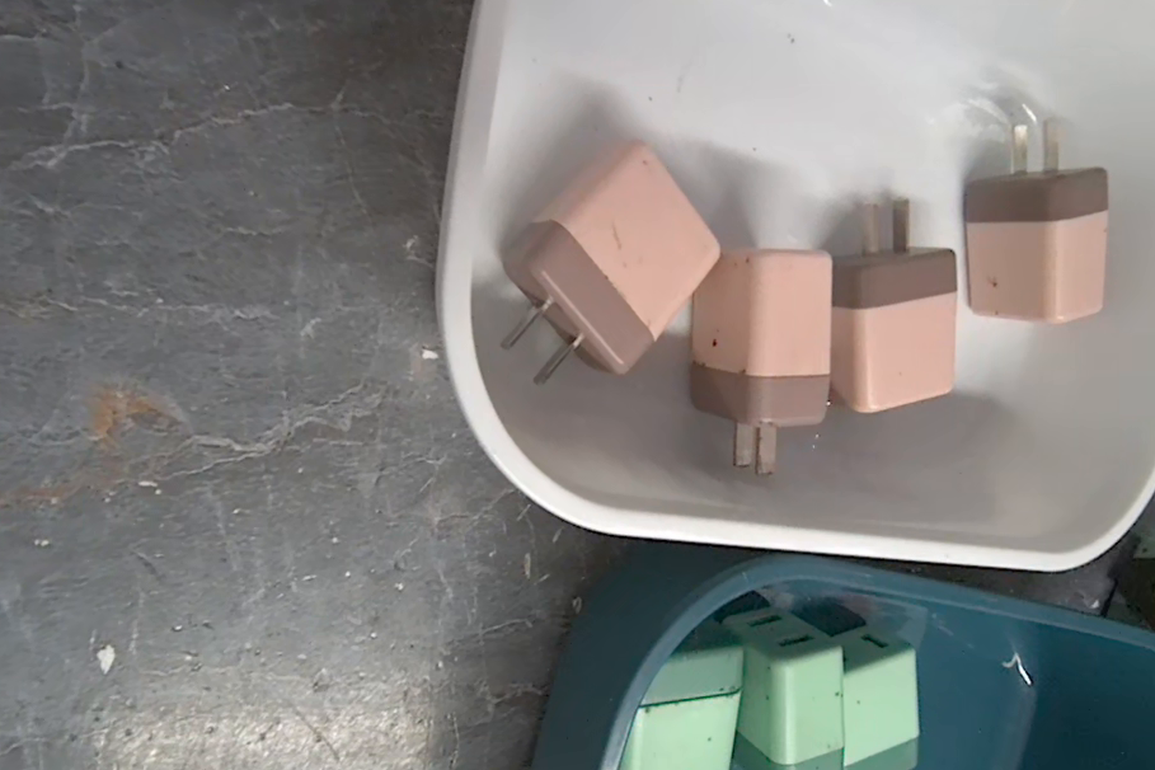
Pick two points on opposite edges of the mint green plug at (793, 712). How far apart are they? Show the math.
True size ≈ 3.4 cm
Edges: (738, 717), (842, 709)
Size in the image = √((842 - 738)² + (717 - 709)²) = 104 px
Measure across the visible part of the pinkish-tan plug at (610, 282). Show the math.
True size ≈ 4.3 cm
Edges: (541, 213), (661, 333)
Size in the image = √((661 - 541)² + (333 - 213)²) = 170 px
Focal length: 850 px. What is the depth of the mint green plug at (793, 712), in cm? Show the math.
Distance = focal length · true size / size in the image = 850 · 3.4 / 104 = 27.8 cm
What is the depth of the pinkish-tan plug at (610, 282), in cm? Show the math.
Distance = focal length · true size / size in the image = 850 · 4.3 / 170 = 21.5 cm
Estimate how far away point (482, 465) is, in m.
0.247
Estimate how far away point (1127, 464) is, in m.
0.290
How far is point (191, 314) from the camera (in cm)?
20.9
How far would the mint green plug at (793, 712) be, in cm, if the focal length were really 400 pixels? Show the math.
Distance = focal length · true size / size in the image = 400 · 3.4 / 104 = 13.1 cm
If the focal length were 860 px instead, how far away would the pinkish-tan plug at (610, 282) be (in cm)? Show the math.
Distance = focal length · true size / size in the image = 860 · 4.3 / 170 = 21.8 cm
